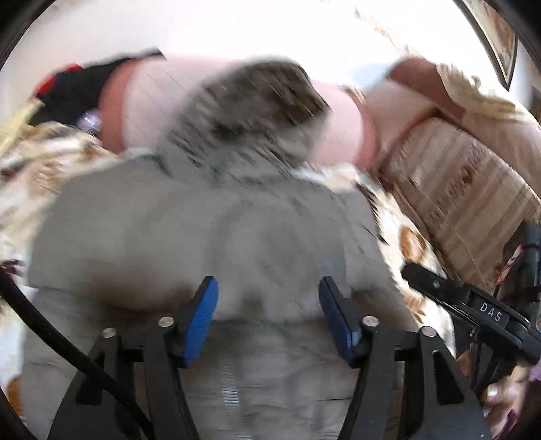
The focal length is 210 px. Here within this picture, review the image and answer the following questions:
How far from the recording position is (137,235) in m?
0.216

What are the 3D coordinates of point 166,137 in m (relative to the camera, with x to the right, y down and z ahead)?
(-0.167, -0.143, 0.285)

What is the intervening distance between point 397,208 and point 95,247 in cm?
65.7

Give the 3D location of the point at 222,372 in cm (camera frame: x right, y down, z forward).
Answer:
(-4.3, 13.4, 15.3)

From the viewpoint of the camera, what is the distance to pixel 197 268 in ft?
0.723

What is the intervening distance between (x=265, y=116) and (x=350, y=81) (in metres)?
0.551

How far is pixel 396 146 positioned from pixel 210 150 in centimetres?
57.6

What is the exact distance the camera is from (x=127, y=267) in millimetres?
186

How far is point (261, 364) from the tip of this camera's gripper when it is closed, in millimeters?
104

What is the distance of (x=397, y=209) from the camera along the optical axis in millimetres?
501

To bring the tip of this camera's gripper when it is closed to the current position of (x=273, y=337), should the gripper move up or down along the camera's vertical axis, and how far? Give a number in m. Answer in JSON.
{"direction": "down", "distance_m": 0.078}

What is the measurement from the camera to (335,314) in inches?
3.34

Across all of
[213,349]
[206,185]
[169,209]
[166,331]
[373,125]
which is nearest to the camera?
[166,331]

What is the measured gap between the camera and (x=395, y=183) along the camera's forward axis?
1.809ft

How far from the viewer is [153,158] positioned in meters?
0.329

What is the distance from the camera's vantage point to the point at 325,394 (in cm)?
15.4

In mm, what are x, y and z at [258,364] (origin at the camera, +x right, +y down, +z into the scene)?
(-10, 132, 167)

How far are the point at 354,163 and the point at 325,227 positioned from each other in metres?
0.384

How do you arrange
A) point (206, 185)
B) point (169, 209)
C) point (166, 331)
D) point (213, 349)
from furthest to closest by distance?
point (206, 185)
point (169, 209)
point (213, 349)
point (166, 331)

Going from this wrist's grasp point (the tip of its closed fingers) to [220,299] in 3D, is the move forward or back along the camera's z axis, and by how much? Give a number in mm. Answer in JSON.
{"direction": "forward", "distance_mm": 74}

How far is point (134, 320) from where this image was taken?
0.504ft

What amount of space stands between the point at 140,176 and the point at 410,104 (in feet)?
2.677

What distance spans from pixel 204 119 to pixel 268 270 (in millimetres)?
253

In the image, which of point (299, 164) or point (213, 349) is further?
point (299, 164)

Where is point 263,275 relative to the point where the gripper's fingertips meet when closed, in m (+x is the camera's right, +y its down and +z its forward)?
(-0.006, 0.022, 0.106)

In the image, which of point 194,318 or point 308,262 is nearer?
point 194,318

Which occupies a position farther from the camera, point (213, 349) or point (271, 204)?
point (271, 204)
